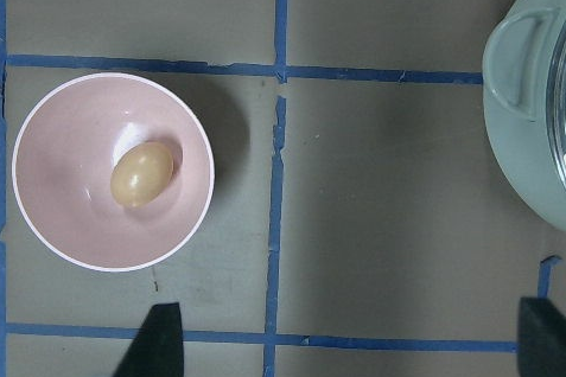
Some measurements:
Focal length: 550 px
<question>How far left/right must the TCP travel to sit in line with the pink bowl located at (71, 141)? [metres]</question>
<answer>left by 0.204 metres</answer>
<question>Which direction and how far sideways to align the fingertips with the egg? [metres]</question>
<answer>left by 0.141 metres</answer>
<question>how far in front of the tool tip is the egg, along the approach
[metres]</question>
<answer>0.279 metres</answer>
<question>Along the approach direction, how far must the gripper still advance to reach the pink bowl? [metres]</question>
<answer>0.296 metres</answer>
